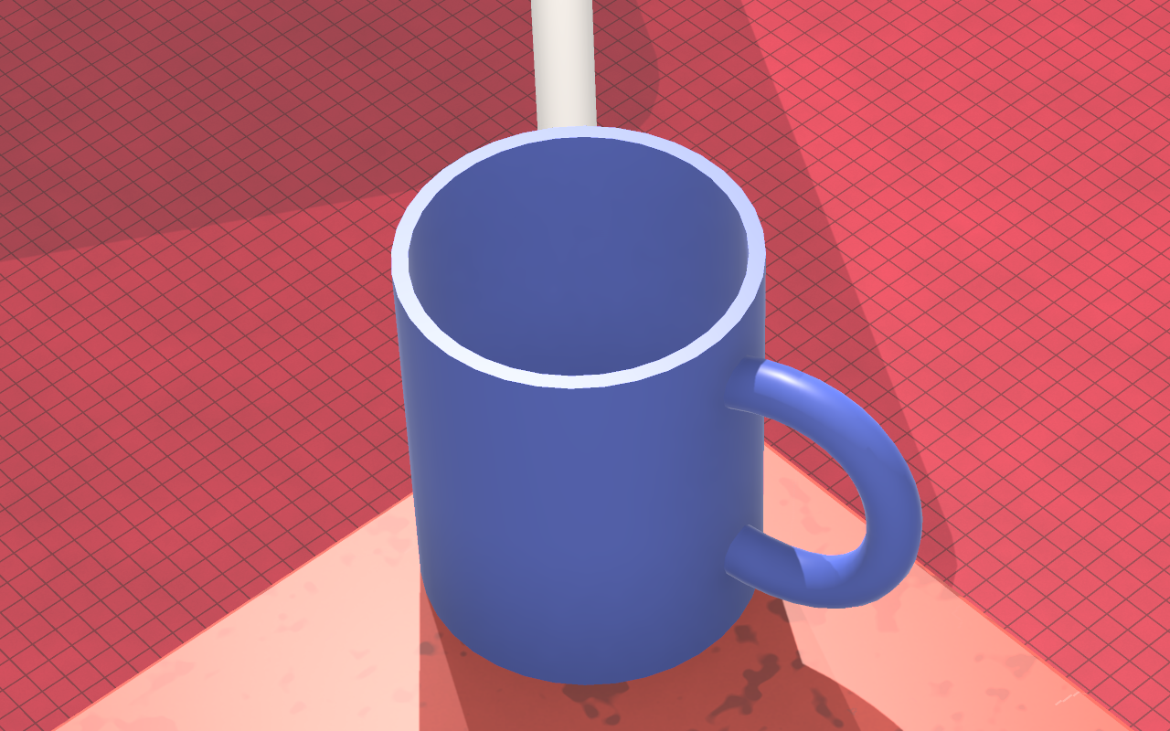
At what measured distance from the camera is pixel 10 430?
1771 millimetres

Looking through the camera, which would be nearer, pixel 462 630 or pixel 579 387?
pixel 579 387

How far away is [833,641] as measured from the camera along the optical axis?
2.189 feet

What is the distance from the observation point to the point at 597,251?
2.192 feet

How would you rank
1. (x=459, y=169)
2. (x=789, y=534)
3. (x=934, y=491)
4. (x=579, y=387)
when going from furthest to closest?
1. (x=934, y=491)
2. (x=789, y=534)
3. (x=459, y=169)
4. (x=579, y=387)

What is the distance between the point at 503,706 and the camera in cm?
65.9

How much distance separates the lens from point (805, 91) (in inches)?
75.91

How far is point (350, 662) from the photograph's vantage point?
0.667 m

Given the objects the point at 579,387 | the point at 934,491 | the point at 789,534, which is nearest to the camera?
the point at 579,387

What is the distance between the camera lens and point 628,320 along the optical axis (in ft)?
2.231

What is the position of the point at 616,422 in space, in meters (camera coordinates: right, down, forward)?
(0.005, 0.010, 0.611)

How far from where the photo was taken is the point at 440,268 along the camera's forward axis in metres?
0.651

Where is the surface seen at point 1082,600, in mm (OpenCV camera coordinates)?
(235, 111, 1674)

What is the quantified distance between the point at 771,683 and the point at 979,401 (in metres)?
1.117

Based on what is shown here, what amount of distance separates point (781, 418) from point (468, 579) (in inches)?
2.86

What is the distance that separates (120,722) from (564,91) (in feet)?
3.295

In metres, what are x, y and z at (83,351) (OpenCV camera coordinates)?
(-0.256, -0.007, 1.808)

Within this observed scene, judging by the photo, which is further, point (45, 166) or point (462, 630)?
point (45, 166)

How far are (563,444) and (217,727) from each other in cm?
9.4

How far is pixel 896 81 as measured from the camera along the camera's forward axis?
1.932 metres

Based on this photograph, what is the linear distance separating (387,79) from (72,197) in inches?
7.35

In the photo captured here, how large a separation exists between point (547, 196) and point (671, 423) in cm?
6.2

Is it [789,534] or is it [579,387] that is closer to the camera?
[579,387]
